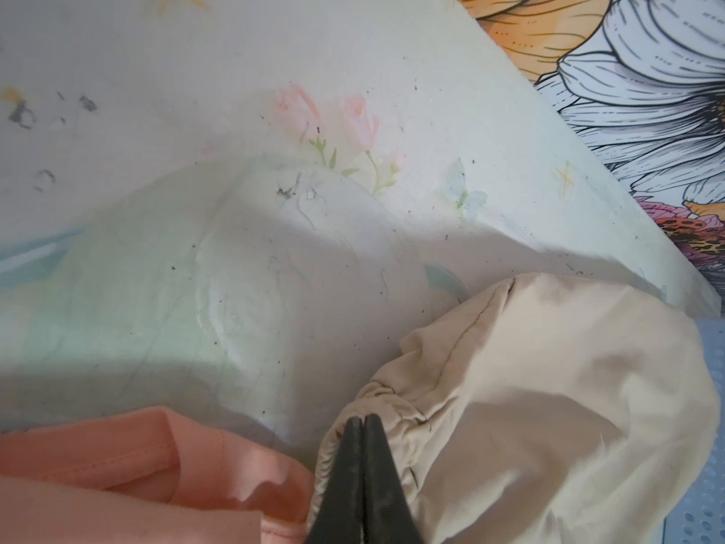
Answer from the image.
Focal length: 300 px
Depth estimate for the surface at (245, 418), please. [centimeters] Use a full sentence.
The camera sees the surface at (245, 418) at a depth of 14.8 cm.
Do you think the surface at (231, 450) or the surface at (712, 245) is closer to the camera? Use a full sentence.
Of the surface at (712, 245) and the surface at (231, 450), the one nearer the lens is the surface at (231, 450).
The surface at (56, 31) vs the surface at (449, 289), which is nearer the lens? Use a full sentence.
In this photo, of the surface at (56, 31) and the surface at (449, 289), the one closer to the camera is the surface at (56, 31).
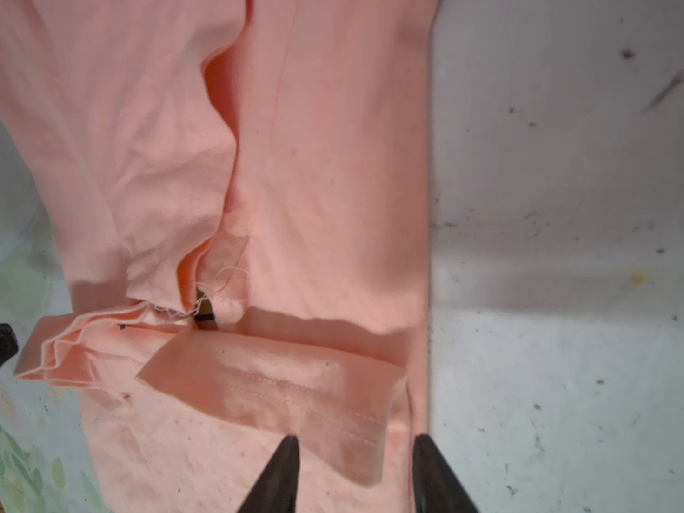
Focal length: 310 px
Depth estimate for the surface at (207, 246), please. [centimeters] Use a full sentence.
The camera sees the surface at (207, 246) at a depth of 14.8 cm.
Do you think the surface at (151, 436) or the surface at (632, 329) is closer to the camera? Use a full sentence.
Of the surface at (632, 329) and the surface at (151, 436), the one nearer the lens is the surface at (632, 329).
The surface at (379, 129) vs the surface at (301, 233), which is nearer the lens? Use a full sentence.
In this photo, of the surface at (379, 129) and the surface at (301, 233), the one closer to the camera is the surface at (379, 129).
